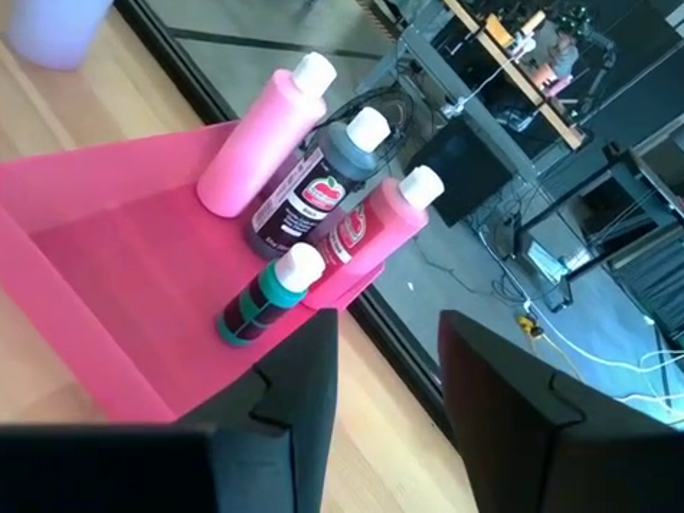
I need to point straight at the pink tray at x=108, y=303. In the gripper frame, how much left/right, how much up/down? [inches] Left by 6.8 inches, down by 3.4 inches
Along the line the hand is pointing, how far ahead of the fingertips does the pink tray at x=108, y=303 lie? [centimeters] 18.3 centimeters
